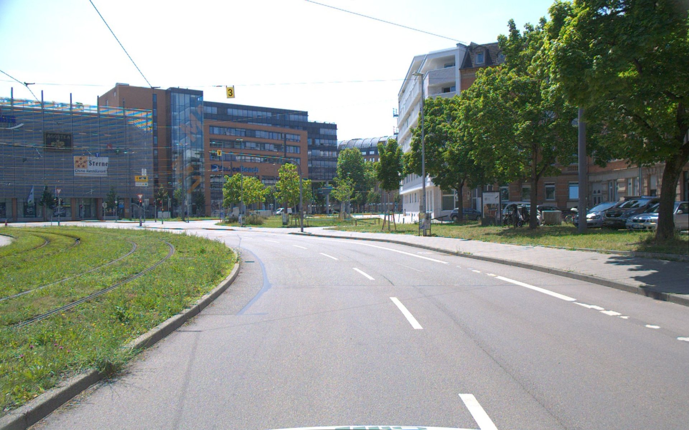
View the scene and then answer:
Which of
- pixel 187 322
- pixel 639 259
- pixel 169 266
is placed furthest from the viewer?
pixel 639 259

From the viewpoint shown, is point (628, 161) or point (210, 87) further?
point (210, 87)

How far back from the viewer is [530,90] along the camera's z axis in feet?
95.0

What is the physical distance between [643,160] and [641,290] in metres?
7.05

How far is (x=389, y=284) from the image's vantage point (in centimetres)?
1283

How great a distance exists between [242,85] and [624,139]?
13092mm

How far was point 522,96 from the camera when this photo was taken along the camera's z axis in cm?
3011

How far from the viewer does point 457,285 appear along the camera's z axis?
497 inches

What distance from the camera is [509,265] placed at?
58.0ft

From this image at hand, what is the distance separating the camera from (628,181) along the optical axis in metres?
52.0

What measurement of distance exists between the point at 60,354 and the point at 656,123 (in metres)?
18.1

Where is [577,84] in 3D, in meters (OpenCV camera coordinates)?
(5.62, -3.00, 14.31)

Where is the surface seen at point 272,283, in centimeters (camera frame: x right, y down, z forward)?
(-169, 151, 1260)

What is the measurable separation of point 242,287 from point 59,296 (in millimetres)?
3550

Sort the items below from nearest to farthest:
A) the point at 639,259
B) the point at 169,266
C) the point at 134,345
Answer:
the point at 134,345
the point at 169,266
the point at 639,259

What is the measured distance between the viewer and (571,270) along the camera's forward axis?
1473cm

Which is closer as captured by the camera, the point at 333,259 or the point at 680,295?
the point at 680,295

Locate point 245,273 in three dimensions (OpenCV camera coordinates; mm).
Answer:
(-2673, 1506, 14837)

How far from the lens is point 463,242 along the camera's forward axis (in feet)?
88.0

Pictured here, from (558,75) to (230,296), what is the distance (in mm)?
9060

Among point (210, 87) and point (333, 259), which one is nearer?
point (333, 259)

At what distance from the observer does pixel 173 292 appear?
984cm

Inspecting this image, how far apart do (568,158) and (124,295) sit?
23895 mm
